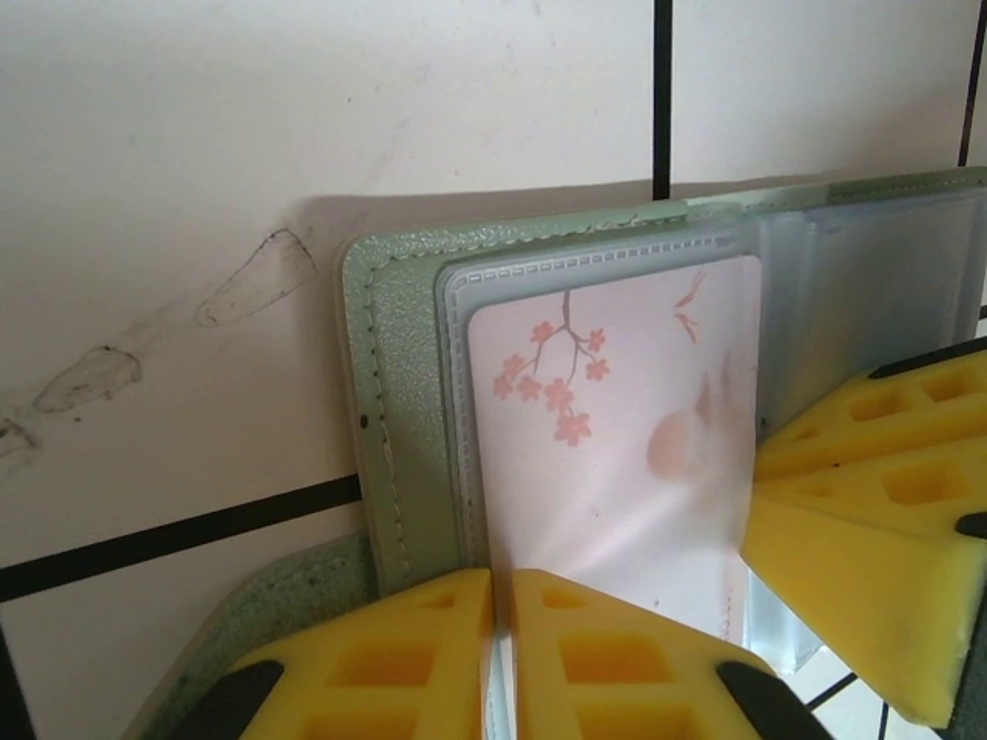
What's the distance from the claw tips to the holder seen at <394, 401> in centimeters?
About 3.7 cm
